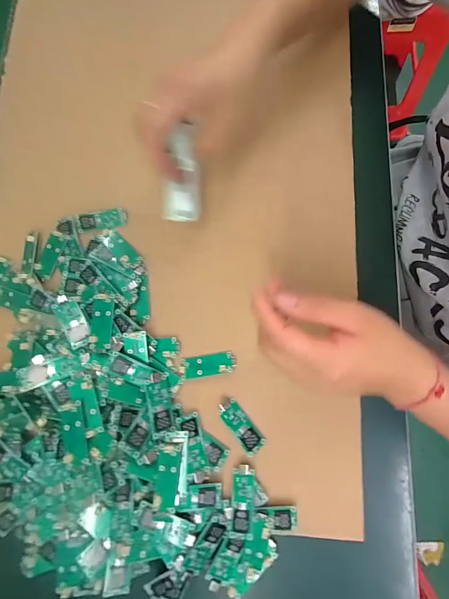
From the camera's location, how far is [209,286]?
0.319 m

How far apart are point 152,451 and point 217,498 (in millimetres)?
70

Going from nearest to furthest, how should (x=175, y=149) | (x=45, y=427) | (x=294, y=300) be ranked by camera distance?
(x=294, y=300) → (x=175, y=149) → (x=45, y=427)

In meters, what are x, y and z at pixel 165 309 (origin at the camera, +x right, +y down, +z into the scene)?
(-0.055, 0.003, 0.317)

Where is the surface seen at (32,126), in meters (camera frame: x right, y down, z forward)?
(-0.207, -0.195, 0.337)

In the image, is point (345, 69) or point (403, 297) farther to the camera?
point (403, 297)

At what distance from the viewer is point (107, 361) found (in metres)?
0.297

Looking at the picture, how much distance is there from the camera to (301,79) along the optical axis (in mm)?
263

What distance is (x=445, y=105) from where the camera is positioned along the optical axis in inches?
8.61

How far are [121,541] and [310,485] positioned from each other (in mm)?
158

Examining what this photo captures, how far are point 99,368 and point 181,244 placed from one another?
0.133 meters

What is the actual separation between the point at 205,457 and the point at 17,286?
0.798 feet

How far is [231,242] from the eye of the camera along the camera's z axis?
1.018 feet

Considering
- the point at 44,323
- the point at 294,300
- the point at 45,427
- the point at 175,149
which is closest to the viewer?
the point at 294,300

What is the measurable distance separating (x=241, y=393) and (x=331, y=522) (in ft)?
0.423

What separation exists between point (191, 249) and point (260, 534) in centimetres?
25.4

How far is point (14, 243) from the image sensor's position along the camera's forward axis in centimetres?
34.6

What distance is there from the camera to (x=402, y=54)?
89.2 centimetres

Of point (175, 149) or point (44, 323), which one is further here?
point (44, 323)

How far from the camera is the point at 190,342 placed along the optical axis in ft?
1.018

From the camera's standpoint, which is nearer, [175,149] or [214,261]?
[175,149]

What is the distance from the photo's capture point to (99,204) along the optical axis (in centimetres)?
34.0

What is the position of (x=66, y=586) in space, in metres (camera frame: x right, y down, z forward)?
(-0.123, 0.226, 0.314)
